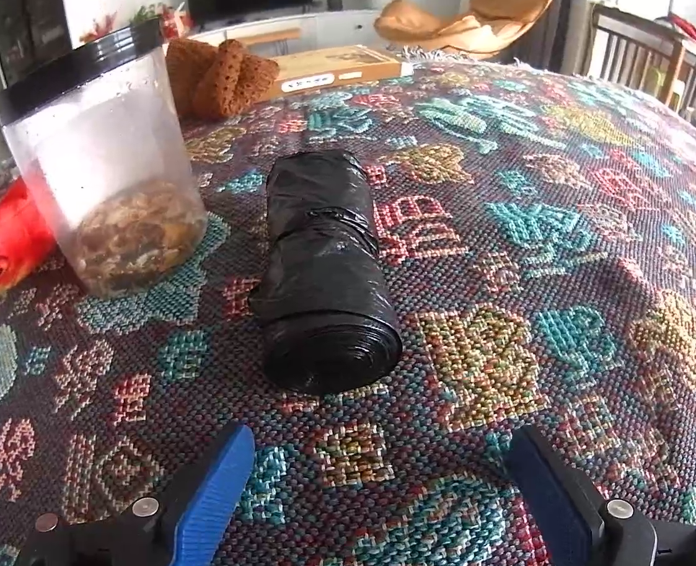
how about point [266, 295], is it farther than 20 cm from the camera no
